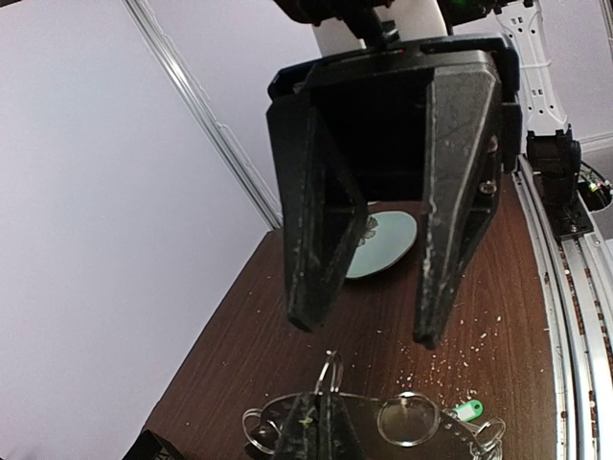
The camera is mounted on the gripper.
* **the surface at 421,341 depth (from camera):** 3.0 inches
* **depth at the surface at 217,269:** 32.0 inches
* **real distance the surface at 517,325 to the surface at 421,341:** 14.6 inches
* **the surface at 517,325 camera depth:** 13.8 inches
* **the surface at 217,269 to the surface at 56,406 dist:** 20.4 inches
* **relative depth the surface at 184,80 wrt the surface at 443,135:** 27.6 inches
